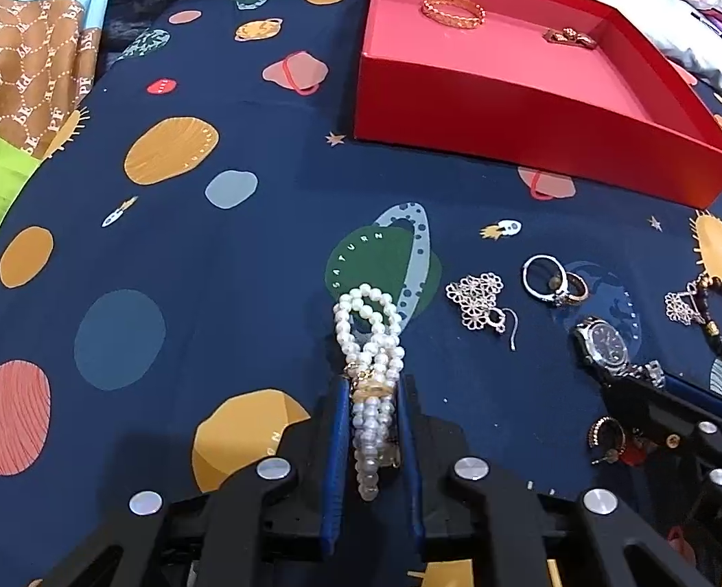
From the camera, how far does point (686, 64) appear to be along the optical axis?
0.348m

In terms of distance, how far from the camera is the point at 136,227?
0.553ft

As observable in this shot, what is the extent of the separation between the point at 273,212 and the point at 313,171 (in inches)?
1.19

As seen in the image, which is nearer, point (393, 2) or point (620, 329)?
point (620, 329)

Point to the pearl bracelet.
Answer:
(371, 373)

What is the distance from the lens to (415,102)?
0.590ft

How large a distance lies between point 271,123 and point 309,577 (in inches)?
8.15

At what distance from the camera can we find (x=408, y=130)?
0.195 metres

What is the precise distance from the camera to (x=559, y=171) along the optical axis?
0.678 ft

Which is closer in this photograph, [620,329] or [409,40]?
[620,329]

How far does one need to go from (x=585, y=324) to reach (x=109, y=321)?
0.195 metres

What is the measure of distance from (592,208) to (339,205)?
0.135 metres

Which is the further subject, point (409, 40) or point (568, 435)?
point (409, 40)

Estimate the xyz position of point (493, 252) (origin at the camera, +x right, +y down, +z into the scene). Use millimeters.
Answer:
(58, -18, 179)

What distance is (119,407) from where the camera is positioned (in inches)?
5.13

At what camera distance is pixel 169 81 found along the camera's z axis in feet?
0.751

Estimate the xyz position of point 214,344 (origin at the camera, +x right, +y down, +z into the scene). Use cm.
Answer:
(-5.3, 1.9, 14.7)

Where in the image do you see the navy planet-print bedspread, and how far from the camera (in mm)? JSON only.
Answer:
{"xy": [152, 258], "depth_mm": 162}

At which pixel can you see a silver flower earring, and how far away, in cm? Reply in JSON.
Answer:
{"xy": [477, 303], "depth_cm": 16.5}

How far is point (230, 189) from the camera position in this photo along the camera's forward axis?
183 mm
